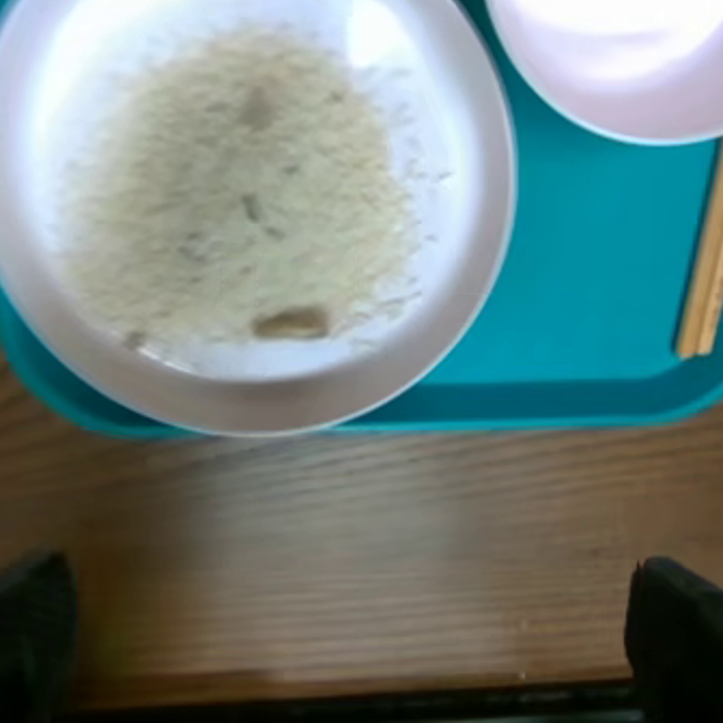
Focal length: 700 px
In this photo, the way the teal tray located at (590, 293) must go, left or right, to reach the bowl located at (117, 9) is left.
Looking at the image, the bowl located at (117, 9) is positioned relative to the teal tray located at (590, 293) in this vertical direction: up.
